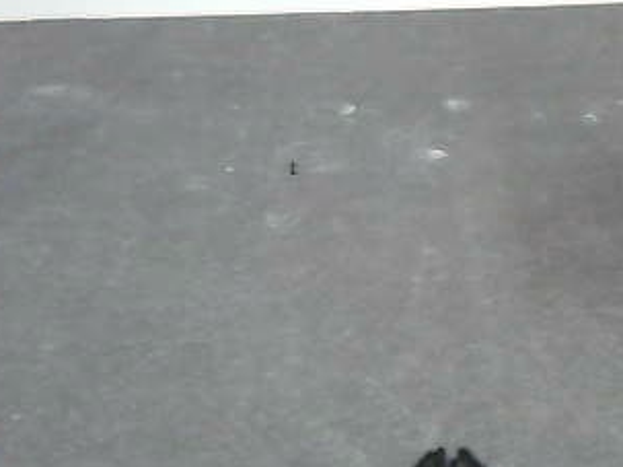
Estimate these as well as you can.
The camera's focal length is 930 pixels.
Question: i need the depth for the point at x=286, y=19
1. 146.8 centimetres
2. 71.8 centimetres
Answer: 2

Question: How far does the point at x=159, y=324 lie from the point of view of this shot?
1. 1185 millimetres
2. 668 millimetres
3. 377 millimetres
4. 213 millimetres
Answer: 3

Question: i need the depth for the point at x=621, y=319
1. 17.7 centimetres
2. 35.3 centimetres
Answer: 2

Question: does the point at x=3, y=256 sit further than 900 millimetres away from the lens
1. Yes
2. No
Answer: 2

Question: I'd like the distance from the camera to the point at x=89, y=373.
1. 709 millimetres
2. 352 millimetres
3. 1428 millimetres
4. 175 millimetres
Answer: 2

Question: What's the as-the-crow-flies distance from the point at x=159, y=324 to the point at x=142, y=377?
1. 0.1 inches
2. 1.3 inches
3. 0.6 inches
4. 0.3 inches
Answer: 2

